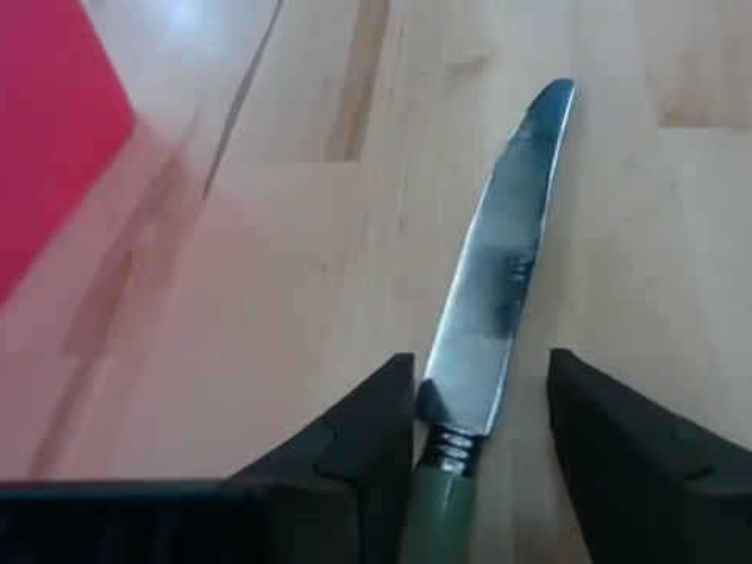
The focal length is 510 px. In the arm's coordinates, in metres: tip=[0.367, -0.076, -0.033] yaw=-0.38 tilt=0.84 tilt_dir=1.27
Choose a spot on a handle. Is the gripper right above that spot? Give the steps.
Handle: pixel (441, 494)
Where the gripper would land: (483, 375)
Error right in the image ≈ -0.009 m
Error up in the image ≈ -0.024 m
Image right, in the arm's axes = (cos(yaw), sin(yaw)) = (cos(-0.38), sin(-0.38)) = (0.929, -0.371)
Image up, in the arm's axes = (-sin(yaw), cos(yaw)) = (0.371, 0.929)
Move = error right × image right + error up × image up = -0.009 × (0.929, -0.371) + (-0.024) × (0.371, 0.929) = (-0.017, -0.019) m
Target = tip + move = (0.367, -0.076) + (-0.017, -0.019) = (0.350, -0.095) m
Length of the move = √((-0.017)² + (-0.019)²) = 0.025 m
Lined up (within 0.02 m)? 0.025 ≥ 0.02, so no
